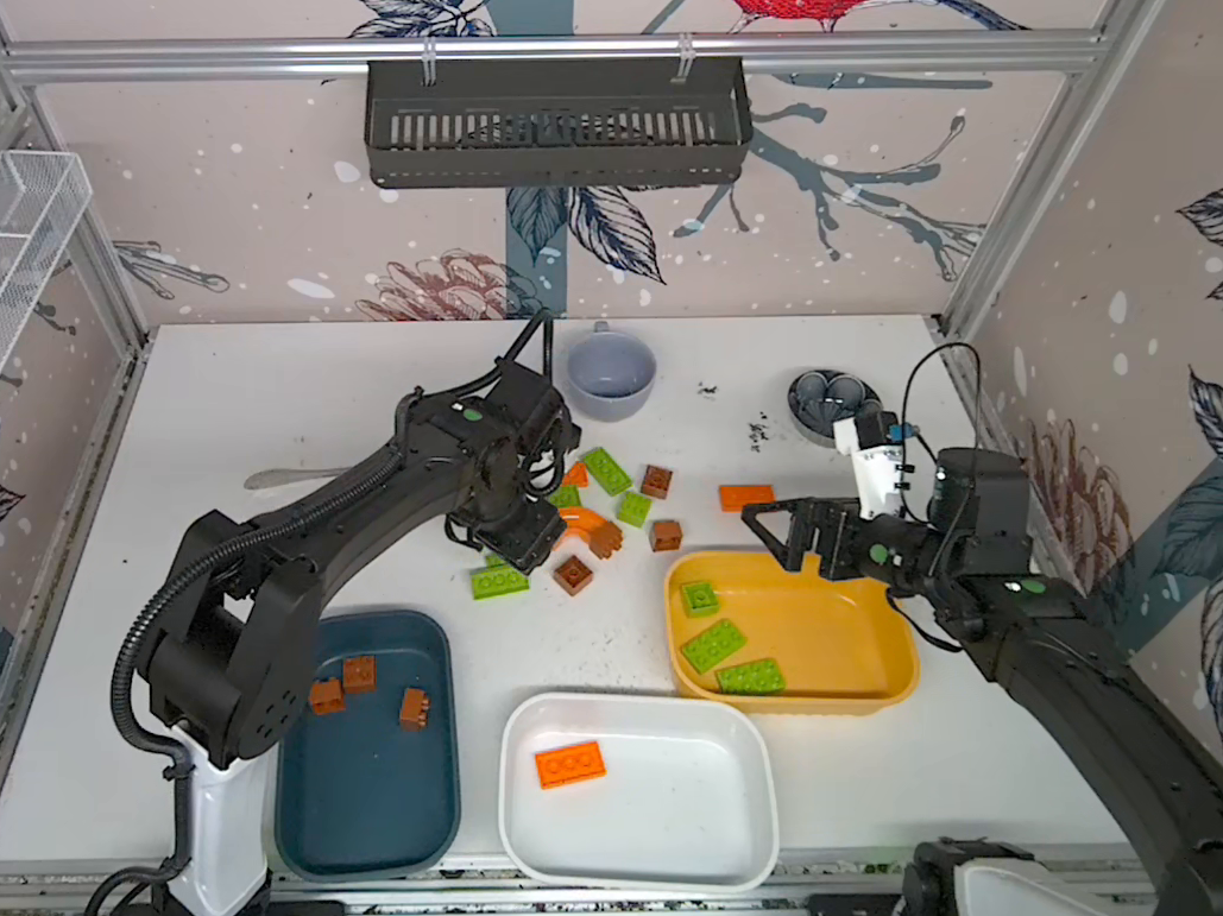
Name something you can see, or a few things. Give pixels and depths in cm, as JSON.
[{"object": "orange flat lego plate", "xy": [560, 765], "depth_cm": 83.9}, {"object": "green long lego brick", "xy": [763, 676], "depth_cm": 89.7}, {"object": "green lego brick in tray", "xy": [725, 638], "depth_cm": 92.6}, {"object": "brown lego brick", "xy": [572, 574], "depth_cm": 96.8}, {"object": "green lego brick", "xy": [603, 465], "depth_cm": 108.4}, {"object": "white rectangular tray", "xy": [598, 788], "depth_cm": 83.0}]
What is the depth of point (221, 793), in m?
0.555
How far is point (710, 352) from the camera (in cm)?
122.4
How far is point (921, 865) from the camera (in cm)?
67.8
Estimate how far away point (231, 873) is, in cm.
61.9
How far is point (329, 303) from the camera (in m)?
1.272
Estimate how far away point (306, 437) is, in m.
1.128
